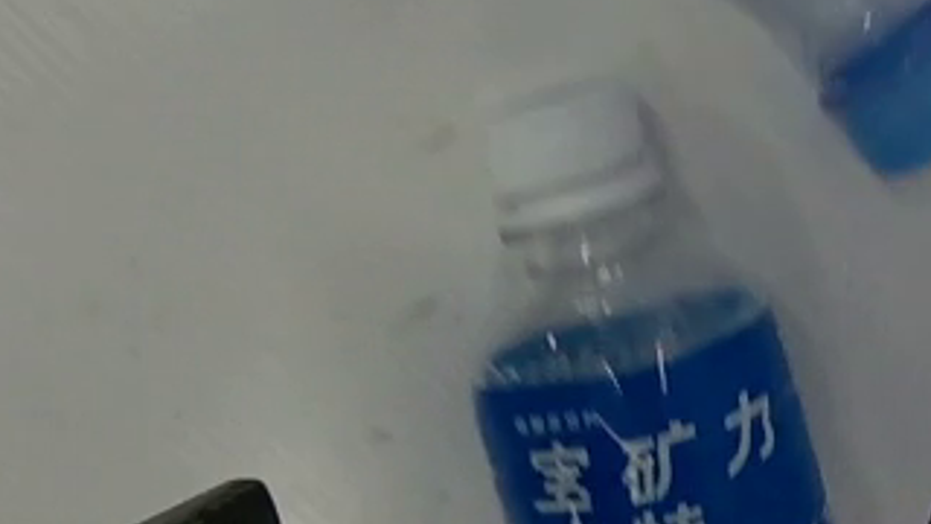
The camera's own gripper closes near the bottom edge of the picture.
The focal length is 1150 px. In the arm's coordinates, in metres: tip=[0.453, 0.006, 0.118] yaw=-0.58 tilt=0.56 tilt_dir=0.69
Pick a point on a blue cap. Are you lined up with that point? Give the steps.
Blue cap: pixel (920, 88)
Spot straight below the gripper: (550, 370)
Offset right in the image ≈ 0.071 m
Offset up in the image ≈ 0.045 m
Image right, in the arm's axes = (cos(yaw), sin(yaw)) = (cos(-0.58), sin(-0.58)) = (0.836, -0.548)
Image up, in the arm's axes = (-sin(yaw), cos(yaw)) = (0.548, 0.836)
Move = offset right · image right + offset up · image up = 0.071 · (0.836, -0.548) + 0.045 · (0.548, 0.836) = (0.084, -0.001) m
Target = tip + move = (0.453, 0.006) + (0.084, -0.001) = (0.537, 0.005) m
Distance to move = √(0.084² + (-0.001)²) = 0.084 m
Lined up (within 0.02 m)? 0.084 ≥ 0.02, so no
